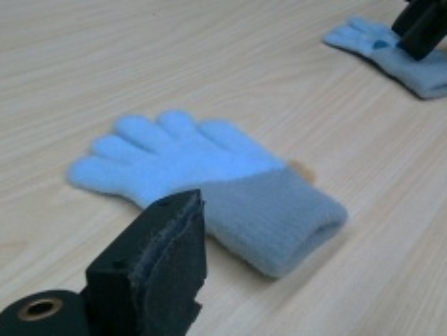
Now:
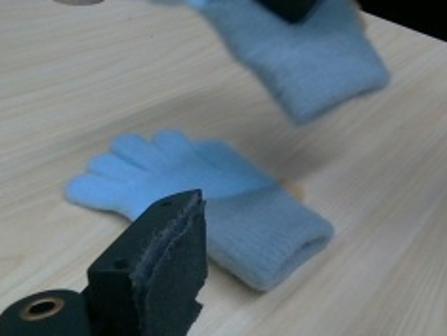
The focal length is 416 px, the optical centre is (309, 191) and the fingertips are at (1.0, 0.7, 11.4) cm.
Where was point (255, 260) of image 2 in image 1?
[267, 246]
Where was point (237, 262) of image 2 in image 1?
[249, 248]
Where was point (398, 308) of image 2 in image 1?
[415, 294]
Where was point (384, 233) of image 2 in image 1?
[400, 217]
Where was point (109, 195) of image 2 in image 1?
[114, 178]
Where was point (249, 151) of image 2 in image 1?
[257, 132]
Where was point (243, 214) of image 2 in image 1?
[253, 198]
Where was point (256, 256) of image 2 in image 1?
[269, 242]
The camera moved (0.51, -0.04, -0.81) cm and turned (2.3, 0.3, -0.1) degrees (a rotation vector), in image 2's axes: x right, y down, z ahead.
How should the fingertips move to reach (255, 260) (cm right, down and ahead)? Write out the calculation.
Same point in image 1: (267, 246)
Lens distortion: small
Corrected for the turn = (267, 246) rotated by (-2.3, -0.3, 0.1) degrees = (264, 263)
Shift in x = 264 - 255 = 9 px, too small to triangulate
Depth ≈ 17.4 cm
Right of the camera = (x - centre x) * depth / focal length = (255 - 309) * 17.4 / 416 = -2.3 cm
Down from the camera = (y - centre y) * depth / focal length = (260 - 191) * 17.4 / 416 = 2.9 cm
Offset = (right, down, depth) - fingertips = (-2.3, 2.9, 17.4) - (1.0, 0.7, 11.4) = (-3.3, 2.2, 6.0) cm
Would closing now pinch that exact spot? no
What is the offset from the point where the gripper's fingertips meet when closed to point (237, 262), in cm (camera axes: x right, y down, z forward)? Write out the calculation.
Same point in image 1: (249, 248)
Lens distortion: small
Corrected for the turn = (249, 248) rotated by (-2.3, -0.3, 0.1) degrees = (246, 265)
Shift in x = 246 - 237 = 9 px, too small to triangulate
Depth ≈ 17.5 cm
Right of the camera = (x - centre x) * depth / focal length = (237 - 309) * 17.5 / 416 = -3.0 cm
Down from the camera = (y - centre y) * depth / focal length = (262 - 191) * 17.5 / 416 = 3.0 cm
Offset = (right, down, depth) - fingertips = (-3.0, 3.0, 17.5) - (1.0, 0.7, 11.4) = (-4.0, 2.3, 6.1) cm
Would closing now pinch that exact spot? no
